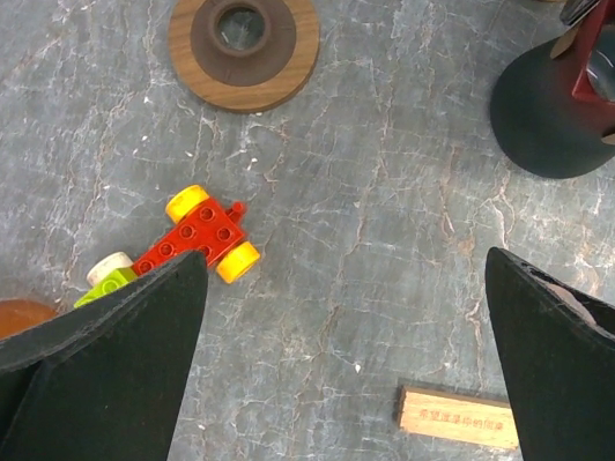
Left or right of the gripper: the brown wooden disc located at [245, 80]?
left

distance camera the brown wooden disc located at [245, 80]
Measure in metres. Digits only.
0.325

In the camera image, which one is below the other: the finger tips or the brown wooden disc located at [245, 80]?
the finger tips

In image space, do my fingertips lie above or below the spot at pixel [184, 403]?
above

